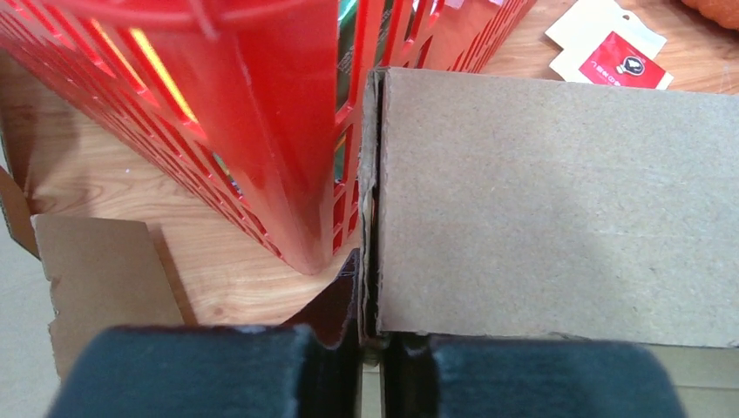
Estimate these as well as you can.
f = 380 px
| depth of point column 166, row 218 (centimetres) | 25.4 |
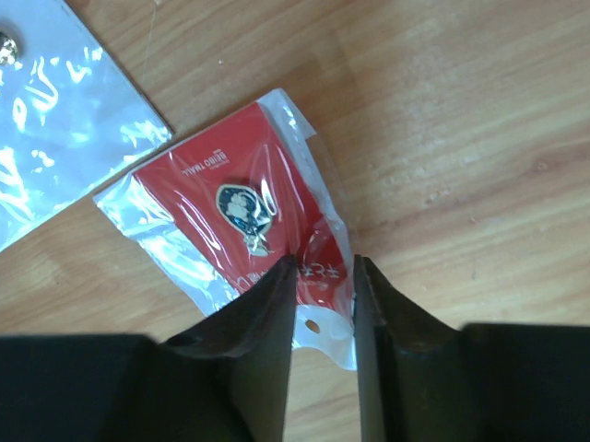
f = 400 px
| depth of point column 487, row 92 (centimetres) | 12.4 |
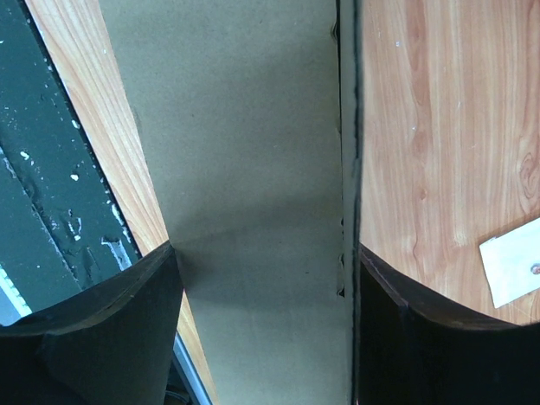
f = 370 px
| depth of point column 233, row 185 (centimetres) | 11.4 |
